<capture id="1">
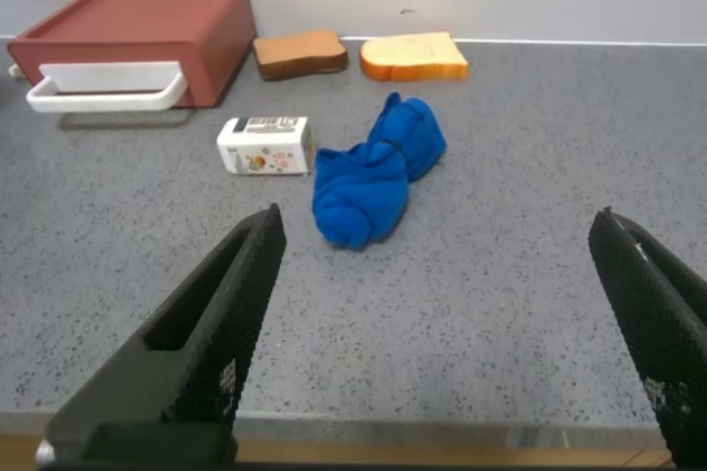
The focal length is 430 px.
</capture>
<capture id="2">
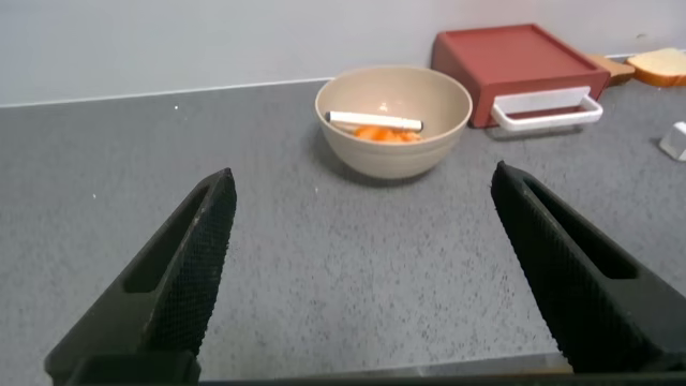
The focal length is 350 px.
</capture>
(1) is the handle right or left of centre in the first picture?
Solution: left
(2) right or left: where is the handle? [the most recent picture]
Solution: right
